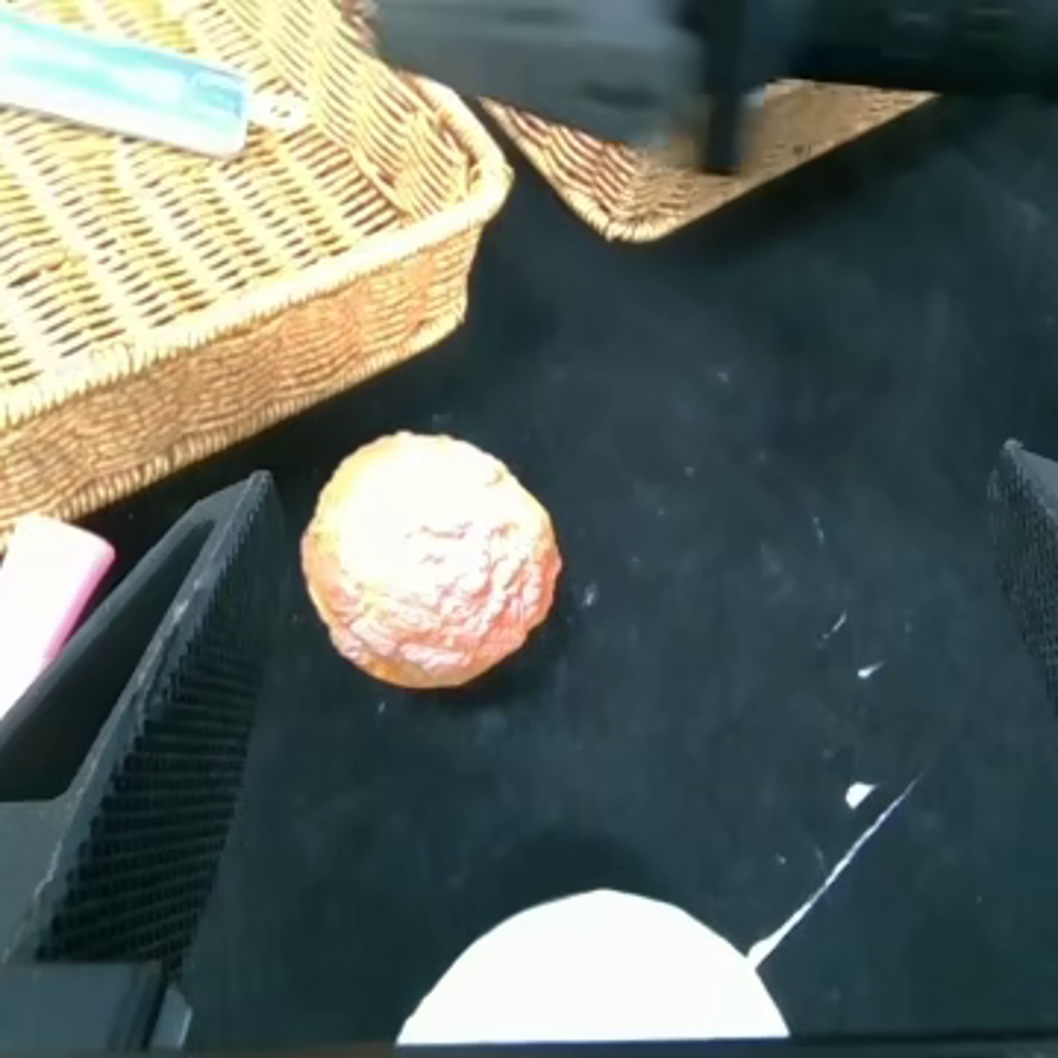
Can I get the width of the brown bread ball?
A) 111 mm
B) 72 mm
B
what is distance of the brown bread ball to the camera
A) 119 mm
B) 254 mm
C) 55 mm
B
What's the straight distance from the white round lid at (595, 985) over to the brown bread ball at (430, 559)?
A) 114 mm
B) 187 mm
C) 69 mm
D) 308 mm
A
